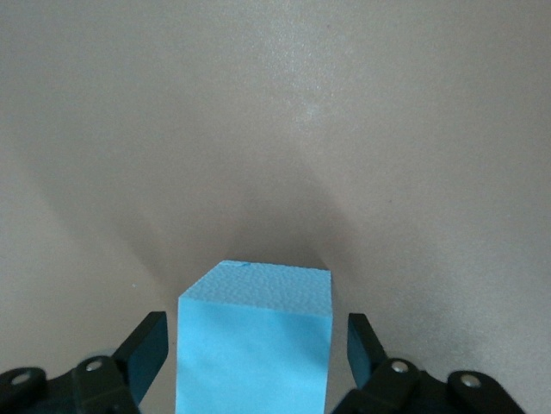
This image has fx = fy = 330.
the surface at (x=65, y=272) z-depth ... 20.0 cm
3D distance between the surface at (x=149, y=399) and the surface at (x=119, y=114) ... 17.0 cm
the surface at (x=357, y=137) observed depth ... 16.9 cm
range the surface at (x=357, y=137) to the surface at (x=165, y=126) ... 10.3 cm
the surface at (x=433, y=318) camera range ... 17.4 cm
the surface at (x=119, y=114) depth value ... 18.4 cm
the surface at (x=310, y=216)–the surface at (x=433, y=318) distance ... 8.4 cm
